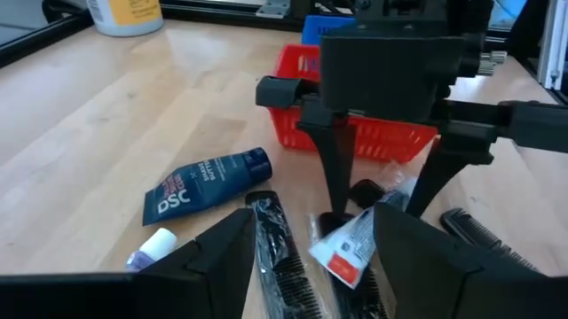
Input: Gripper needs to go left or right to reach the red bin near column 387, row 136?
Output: right
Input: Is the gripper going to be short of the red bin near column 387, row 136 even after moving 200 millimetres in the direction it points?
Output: No.
